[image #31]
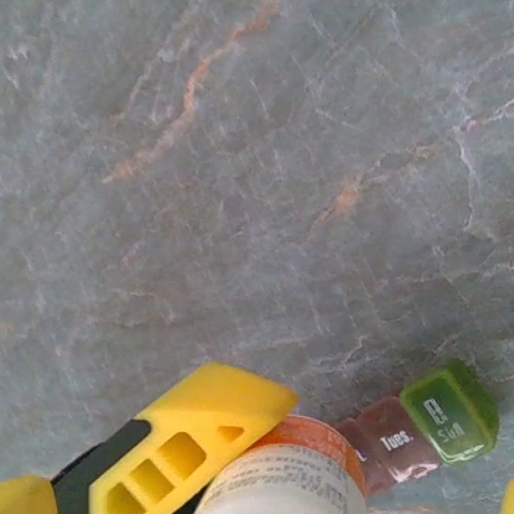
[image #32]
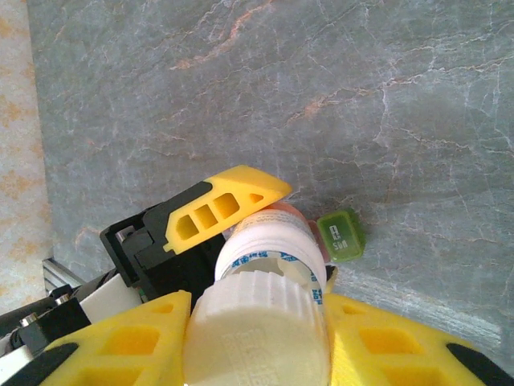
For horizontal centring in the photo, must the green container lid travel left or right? left
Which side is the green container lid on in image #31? right
